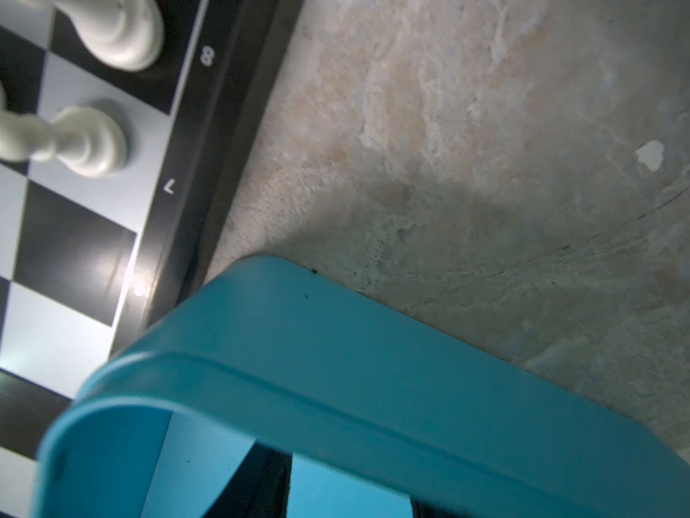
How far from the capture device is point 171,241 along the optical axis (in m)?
0.08

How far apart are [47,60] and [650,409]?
212 mm

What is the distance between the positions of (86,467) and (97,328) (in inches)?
1.66

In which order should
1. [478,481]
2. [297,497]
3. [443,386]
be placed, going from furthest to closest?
[297,497] > [443,386] > [478,481]

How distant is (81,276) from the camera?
3.41 inches

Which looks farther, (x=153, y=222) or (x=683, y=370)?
(x=683, y=370)

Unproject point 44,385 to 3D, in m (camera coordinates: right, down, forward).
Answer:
(-0.100, 0.039, 0.098)

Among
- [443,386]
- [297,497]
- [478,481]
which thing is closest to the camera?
[478,481]

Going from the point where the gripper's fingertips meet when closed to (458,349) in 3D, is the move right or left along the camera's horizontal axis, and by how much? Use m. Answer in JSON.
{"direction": "right", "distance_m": 0.037}

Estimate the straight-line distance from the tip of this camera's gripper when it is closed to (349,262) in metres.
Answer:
0.05

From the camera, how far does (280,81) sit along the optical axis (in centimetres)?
8.4

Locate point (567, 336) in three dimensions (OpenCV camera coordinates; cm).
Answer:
(7.7, 2.5, 10.1)

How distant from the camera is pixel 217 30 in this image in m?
0.07

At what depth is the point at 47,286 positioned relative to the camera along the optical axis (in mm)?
88

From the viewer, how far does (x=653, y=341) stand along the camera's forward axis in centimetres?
10.0

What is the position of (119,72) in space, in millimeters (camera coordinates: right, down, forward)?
(-55, -42, 70)

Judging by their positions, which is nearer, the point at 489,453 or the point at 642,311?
the point at 489,453

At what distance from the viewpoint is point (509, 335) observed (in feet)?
0.33

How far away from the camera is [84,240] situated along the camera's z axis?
0.274ft

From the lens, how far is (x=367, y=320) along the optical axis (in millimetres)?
84

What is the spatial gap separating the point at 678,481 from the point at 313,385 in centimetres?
11.0

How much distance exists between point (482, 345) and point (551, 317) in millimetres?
25

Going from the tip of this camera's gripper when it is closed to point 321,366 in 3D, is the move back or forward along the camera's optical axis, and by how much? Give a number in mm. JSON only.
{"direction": "back", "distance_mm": 37}

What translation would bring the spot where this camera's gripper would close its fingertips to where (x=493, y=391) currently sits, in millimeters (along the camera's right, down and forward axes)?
(40, -16, -16)

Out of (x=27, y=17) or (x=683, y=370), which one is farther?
(x=683, y=370)

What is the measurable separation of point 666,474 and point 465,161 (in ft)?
0.33

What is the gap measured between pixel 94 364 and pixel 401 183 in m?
0.11
